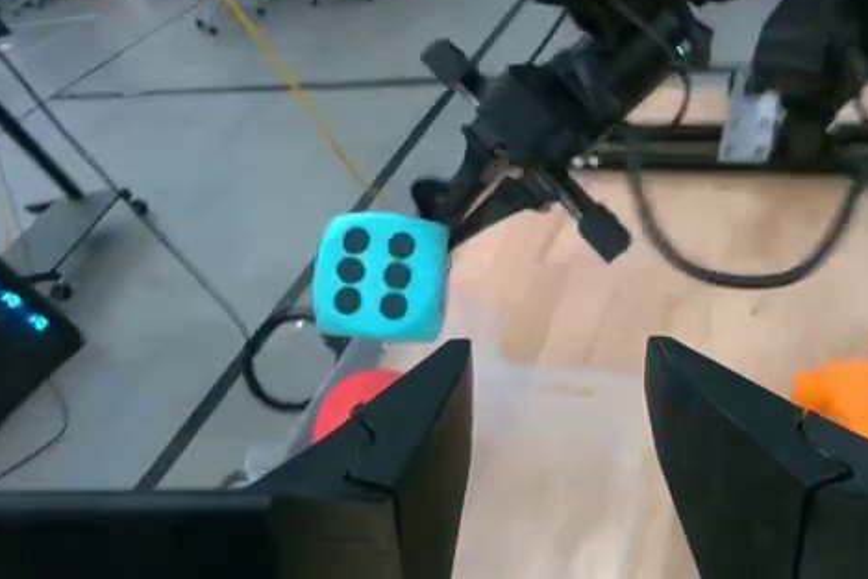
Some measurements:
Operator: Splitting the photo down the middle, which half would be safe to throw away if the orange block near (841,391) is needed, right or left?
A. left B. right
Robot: A. left
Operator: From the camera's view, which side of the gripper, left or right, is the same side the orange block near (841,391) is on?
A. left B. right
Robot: B. right
